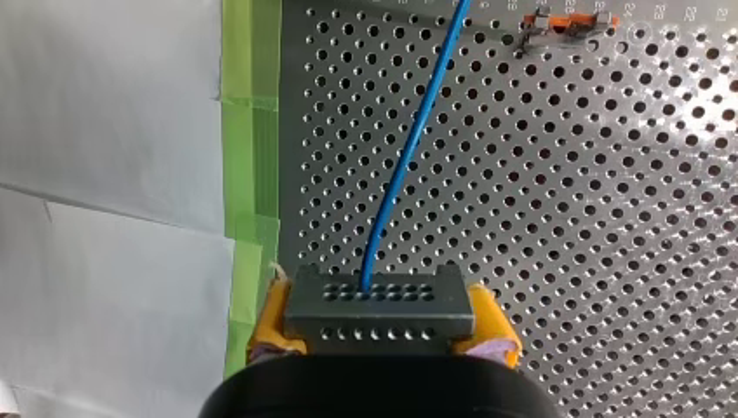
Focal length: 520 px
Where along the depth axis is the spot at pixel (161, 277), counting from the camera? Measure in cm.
approximately 50.5 cm
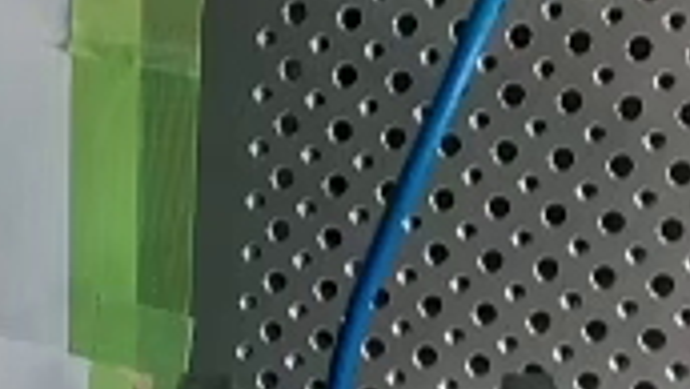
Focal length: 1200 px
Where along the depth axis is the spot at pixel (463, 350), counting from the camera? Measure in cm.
approximately 44.3 cm
